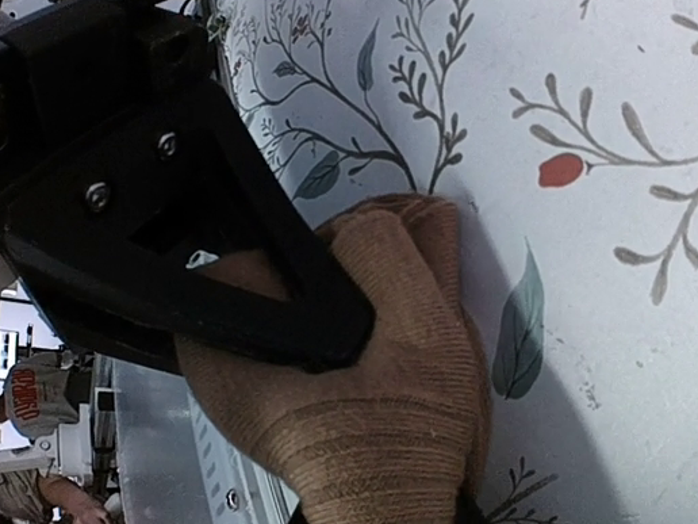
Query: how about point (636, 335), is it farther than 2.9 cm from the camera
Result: Yes.
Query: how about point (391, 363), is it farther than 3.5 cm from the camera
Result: Yes.
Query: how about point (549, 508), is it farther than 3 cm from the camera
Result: Yes.
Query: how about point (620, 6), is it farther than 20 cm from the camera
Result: No.
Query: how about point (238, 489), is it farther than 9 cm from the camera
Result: Yes.
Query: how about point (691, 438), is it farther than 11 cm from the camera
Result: No.
